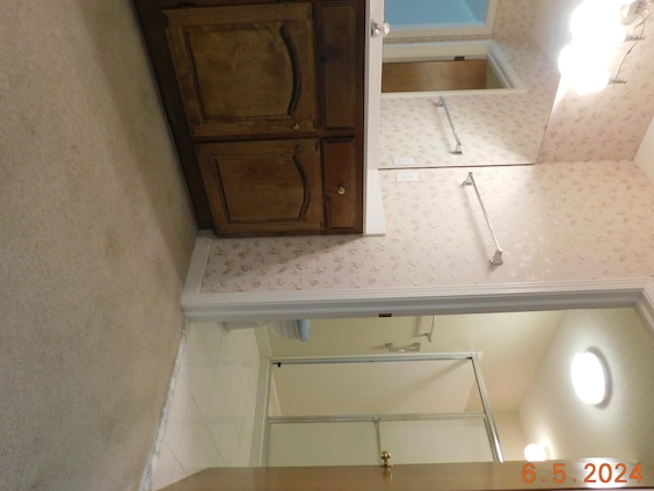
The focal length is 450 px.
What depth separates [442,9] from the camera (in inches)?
155

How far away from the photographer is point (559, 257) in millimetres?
1704

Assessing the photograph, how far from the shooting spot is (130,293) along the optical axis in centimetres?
121

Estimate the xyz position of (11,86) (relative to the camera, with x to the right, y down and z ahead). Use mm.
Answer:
(-574, -288, 811)

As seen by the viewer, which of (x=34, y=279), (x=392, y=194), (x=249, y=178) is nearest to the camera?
(x=34, y=279)

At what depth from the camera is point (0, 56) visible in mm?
788

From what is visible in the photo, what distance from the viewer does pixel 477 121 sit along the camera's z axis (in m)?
2.61

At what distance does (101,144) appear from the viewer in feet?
3.62

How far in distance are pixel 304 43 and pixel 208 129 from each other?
1.40 ft

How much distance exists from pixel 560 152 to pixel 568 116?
7.4 inches

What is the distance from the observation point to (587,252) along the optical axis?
5.60 feet

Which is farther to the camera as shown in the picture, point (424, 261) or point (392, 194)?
point (392, 194)

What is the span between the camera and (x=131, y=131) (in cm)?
127

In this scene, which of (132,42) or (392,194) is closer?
(132,42)

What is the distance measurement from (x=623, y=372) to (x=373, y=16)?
1877 mm

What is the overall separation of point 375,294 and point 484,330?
1.51m

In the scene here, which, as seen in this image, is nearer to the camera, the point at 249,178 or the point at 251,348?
the point at 249,178

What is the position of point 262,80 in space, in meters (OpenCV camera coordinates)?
(-0.20, -0.51, 1.40)

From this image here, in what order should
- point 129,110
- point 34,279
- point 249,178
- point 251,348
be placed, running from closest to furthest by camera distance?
point 34,279, point 129,110, point 249,178, point 251,348

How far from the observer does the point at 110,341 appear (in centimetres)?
109

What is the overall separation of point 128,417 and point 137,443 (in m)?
0.11

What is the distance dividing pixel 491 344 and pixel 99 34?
108 inches

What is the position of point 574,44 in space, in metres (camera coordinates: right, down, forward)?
(0.96, -0.78, 1.78)
